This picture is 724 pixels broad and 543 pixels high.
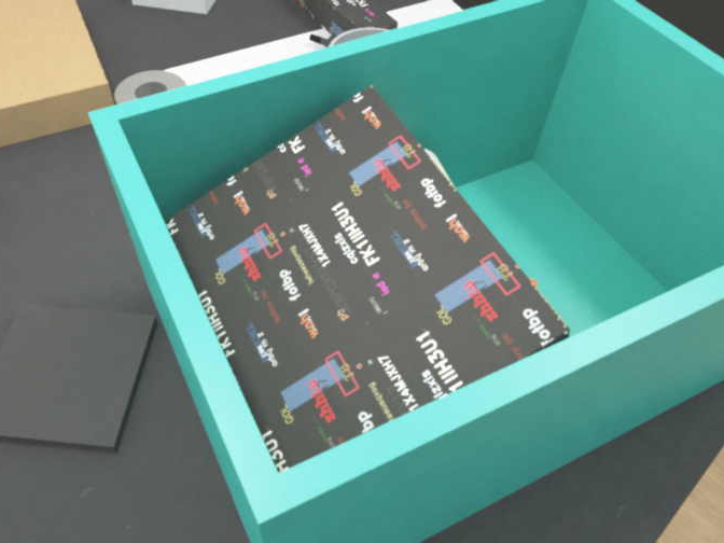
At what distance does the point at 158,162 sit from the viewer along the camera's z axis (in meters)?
0.397

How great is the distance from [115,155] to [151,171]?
0.189 feet

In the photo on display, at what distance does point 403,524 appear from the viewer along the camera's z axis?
334mm

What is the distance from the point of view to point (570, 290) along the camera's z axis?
0.514 m

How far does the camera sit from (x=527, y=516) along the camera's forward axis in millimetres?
406

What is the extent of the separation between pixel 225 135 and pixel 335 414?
19.5 centimetres

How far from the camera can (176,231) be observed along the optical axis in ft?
1.339

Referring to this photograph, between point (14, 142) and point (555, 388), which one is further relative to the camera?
point (14, 142)

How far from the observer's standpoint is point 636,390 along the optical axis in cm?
36.2

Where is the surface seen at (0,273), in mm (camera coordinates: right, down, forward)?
(-293, 1, 499)

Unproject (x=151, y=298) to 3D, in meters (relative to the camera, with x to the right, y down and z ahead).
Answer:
(-0.166, 0.022, 0.492)

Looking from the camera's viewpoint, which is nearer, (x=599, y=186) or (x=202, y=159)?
(x=202, y=159)

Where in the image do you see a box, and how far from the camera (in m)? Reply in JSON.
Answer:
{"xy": [353, 282], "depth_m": 0.359}

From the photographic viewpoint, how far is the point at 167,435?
16.66 inches

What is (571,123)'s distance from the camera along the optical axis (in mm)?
547

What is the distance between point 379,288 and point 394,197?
0.188 feet

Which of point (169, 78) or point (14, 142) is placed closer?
point (14, 142)

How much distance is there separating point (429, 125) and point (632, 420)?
0.255 m
